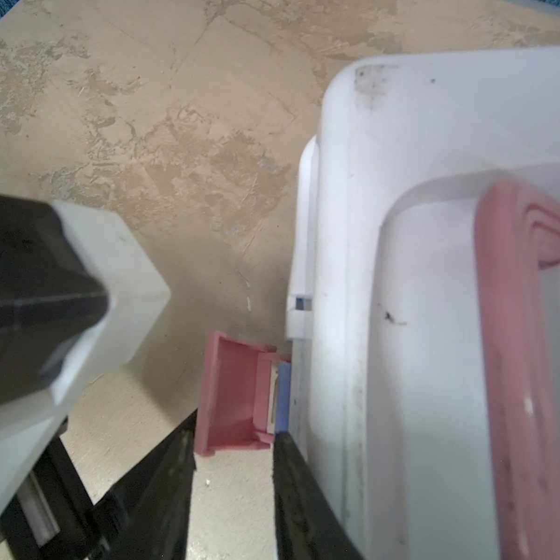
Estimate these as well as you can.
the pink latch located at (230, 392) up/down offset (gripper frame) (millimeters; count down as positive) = +27
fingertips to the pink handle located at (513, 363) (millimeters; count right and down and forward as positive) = [+60, -42, -11]
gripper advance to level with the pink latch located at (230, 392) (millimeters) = 50
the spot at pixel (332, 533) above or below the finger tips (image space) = below
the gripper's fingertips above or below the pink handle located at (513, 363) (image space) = below
